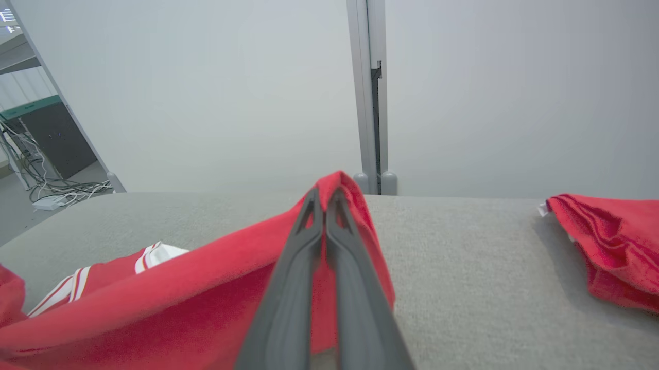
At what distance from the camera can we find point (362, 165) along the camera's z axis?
1.991ft

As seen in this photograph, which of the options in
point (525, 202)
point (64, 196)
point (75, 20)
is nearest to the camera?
point (525, 202)

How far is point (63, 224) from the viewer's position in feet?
1.317

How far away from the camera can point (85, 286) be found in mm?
250

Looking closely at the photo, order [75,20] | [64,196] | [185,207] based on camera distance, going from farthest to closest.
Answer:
[64,196]
[75,20]
[185,207]

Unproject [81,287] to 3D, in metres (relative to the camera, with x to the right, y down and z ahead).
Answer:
(-0.257, 0.111, 0.252)

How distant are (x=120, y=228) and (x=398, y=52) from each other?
1.796 ft

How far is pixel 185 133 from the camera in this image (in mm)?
712

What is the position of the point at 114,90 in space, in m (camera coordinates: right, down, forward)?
(-0.613, -0.266, 0.705)

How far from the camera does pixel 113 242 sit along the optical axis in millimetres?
328

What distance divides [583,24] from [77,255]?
817mm

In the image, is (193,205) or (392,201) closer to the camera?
(392,201)

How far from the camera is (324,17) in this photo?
46.5 centimetres

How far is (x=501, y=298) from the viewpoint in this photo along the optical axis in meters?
0.189

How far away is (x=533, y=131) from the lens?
18.57 inches

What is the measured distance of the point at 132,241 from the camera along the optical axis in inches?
12.70

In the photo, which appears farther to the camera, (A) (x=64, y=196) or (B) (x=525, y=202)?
(A) (x=64, y=196)

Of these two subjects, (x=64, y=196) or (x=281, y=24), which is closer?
(x=281, y=24)

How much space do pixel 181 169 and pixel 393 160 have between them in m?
0.657

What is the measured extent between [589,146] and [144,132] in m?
1.110

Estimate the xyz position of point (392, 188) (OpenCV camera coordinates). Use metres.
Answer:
(0.160, 0.015, 0.615)

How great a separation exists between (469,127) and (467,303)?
0.415 meters

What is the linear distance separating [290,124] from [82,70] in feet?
2.160
